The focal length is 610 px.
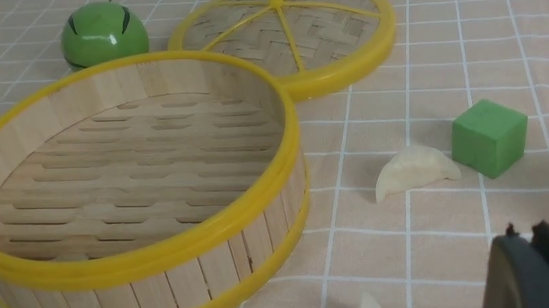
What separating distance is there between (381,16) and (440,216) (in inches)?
9.92

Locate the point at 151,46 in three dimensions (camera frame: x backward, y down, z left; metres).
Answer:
(-0.643, -0.113, 0.130)

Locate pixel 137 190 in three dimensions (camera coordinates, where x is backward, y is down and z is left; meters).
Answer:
(-0.421, 0.025, 0.094)

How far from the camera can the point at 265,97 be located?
1.493 feet

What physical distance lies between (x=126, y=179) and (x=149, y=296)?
12.0 cm

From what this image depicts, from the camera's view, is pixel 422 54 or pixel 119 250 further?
pixel 422 54

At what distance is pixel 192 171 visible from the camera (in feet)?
1.394

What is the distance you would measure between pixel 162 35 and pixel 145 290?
1.271 feet

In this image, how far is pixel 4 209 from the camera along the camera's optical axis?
0.417 m

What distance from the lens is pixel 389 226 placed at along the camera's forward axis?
15.60 inches

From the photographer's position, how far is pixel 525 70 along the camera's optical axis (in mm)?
504

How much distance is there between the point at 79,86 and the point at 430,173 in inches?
10.75

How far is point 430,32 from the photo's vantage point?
577 millimetres

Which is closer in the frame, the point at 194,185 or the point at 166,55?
the point at 194,185

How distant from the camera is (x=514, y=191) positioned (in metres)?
0.401

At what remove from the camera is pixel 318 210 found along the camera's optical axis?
41.7 centimetres

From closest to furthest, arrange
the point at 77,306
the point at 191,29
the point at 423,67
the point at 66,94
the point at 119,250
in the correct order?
the point at 77,306, the point at 119,250, the point at 66,94, the point at 423,67, the point at 191,29

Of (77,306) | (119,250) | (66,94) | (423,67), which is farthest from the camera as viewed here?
(423,67)

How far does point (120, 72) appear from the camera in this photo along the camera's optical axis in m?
0.487

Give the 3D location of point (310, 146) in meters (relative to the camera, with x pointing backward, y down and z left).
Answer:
(-0.474, -0.006, -0.028)

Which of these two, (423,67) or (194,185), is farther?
(423,67)

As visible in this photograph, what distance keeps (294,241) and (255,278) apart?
3.9 centimetres

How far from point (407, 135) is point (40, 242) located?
0.269 meters
